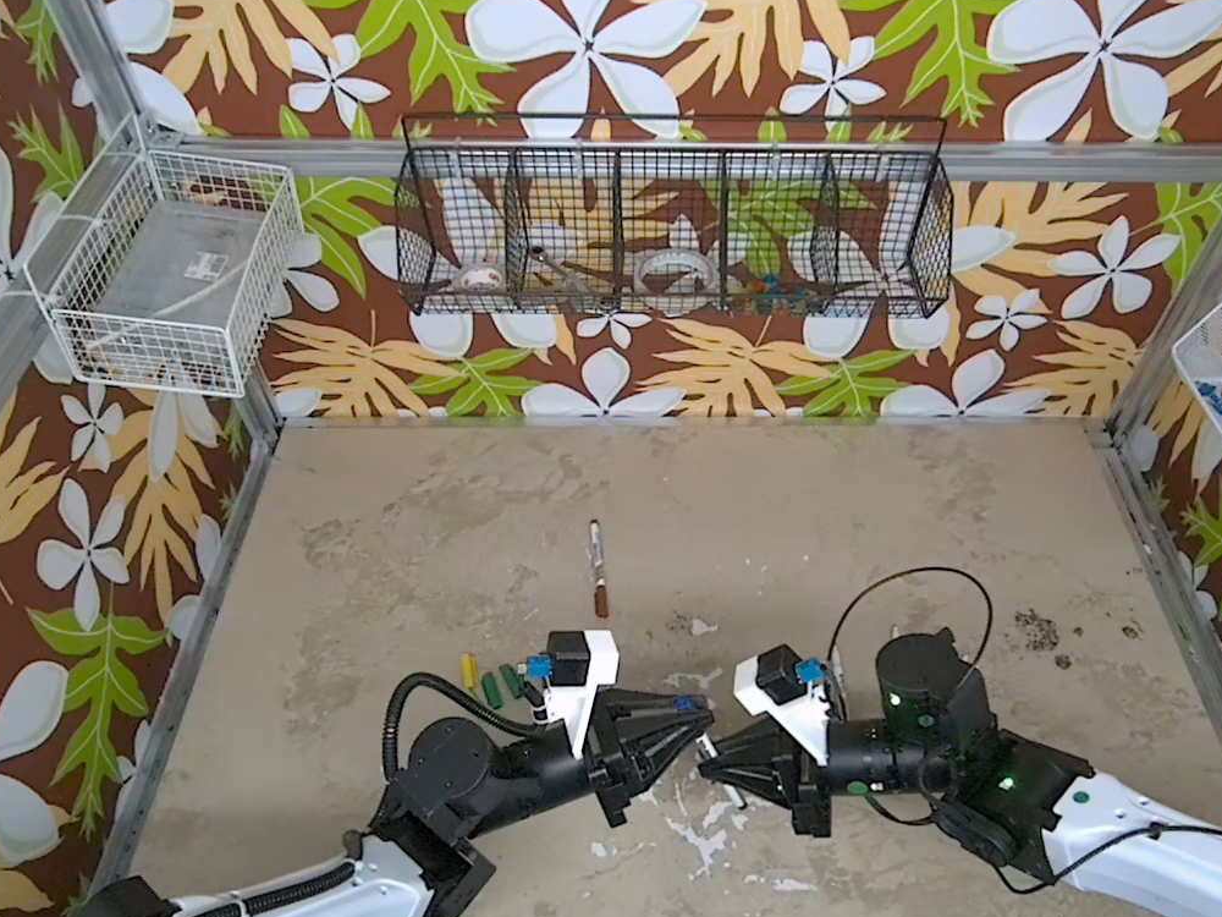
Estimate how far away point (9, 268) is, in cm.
76.3
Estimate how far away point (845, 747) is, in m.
0.67
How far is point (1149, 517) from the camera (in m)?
1.18
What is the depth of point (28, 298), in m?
0.74
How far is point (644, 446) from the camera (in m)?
1.21
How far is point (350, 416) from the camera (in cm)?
126.5
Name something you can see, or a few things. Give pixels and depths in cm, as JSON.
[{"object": "white wire basket", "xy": [170, 274], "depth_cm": 86.9}, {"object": "black wire basket", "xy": [621, 213], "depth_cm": 98.3}]
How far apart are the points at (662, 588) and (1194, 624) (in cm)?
64.3
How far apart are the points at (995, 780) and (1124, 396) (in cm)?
81.5
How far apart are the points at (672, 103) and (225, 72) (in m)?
0.45
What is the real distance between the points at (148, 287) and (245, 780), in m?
0.49
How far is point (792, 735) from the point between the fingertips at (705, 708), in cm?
7.7
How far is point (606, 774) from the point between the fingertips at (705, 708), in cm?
10.4
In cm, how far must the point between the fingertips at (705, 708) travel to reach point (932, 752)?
17.3
